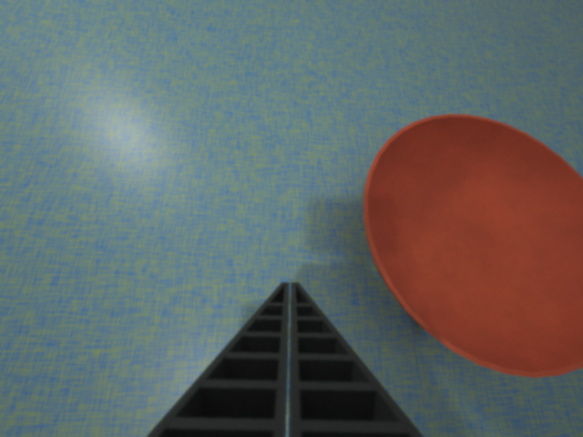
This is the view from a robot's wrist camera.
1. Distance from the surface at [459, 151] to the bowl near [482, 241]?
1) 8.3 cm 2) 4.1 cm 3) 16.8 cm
1
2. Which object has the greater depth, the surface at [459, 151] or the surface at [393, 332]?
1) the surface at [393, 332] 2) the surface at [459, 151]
2
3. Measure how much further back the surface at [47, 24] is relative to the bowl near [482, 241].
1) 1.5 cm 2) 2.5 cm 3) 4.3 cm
3
